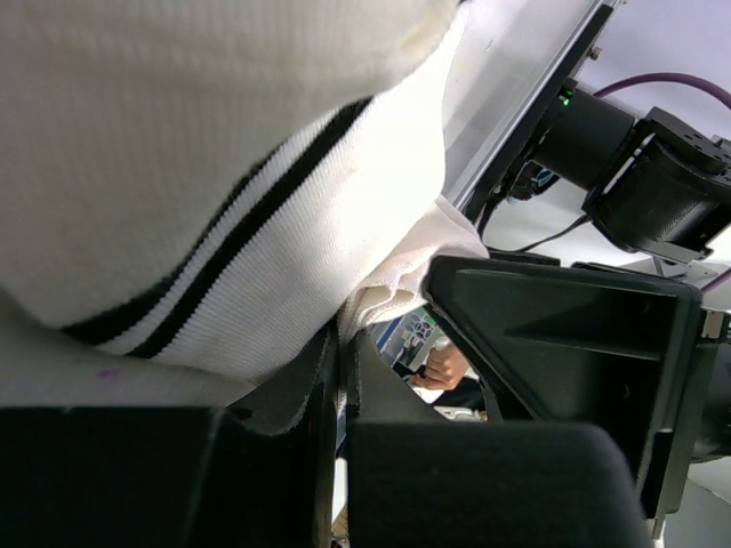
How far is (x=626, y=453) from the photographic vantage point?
154 millimetres

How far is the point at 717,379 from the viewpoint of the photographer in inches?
6.68

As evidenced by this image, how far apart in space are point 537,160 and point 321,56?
0.335 metres

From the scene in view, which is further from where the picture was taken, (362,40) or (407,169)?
(407,169)

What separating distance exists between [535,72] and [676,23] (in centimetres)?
35.5

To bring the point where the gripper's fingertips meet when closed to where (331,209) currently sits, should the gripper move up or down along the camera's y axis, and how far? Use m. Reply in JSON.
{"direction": "up", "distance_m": 0.032}

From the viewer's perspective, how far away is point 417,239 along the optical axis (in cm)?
15.0

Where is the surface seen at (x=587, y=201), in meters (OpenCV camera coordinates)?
(0.183, -0.062, 0.363)

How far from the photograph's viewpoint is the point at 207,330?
87 mm

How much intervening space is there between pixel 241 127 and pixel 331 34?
0.75 inches

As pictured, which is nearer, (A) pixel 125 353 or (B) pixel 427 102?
(A) pixel 125 353

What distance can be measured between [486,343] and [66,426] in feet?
0.433

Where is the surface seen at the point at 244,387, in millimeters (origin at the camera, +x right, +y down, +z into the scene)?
(-29, 27, 108)

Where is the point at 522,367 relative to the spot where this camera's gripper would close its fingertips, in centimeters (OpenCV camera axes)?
(6.0, 1.3, 0.3)

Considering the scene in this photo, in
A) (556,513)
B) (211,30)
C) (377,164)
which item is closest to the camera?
(556,513)

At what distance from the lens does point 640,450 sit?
0.149m

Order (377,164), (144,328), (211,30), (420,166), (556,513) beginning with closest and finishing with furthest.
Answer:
1. (556,513)
2. (211,30)
3. (144,328)
4. (377,164)
5. (420,166)

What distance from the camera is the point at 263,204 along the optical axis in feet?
0.255

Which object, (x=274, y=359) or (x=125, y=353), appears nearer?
(x=125, y=353)

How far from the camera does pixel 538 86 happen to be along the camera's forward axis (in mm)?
317

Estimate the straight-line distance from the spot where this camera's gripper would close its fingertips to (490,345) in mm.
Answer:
49

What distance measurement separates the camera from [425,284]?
0.478 feet

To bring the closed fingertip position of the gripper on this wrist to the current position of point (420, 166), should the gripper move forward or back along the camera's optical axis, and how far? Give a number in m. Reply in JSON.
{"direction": "back", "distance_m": 0.024}

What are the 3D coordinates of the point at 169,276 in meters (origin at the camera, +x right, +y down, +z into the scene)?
(-0.031, 0.000, 0.072)

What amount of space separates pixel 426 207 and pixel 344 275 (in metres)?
0.042

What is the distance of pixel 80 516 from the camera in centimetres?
3.0
